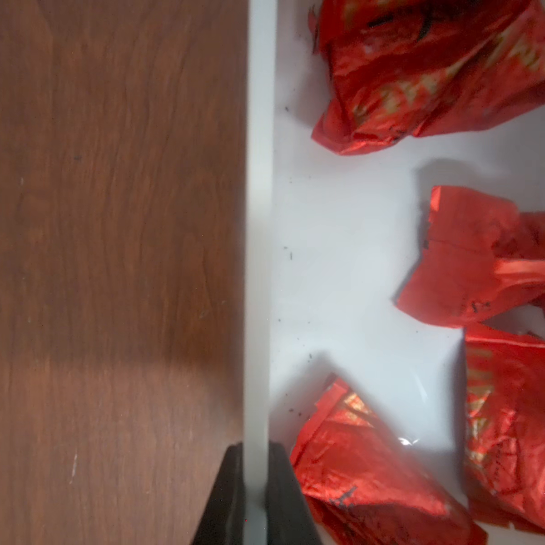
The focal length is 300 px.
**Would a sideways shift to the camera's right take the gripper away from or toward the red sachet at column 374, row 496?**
toward

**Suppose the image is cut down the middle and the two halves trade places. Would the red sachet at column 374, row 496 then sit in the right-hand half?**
no

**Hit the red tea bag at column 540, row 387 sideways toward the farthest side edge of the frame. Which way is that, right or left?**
left

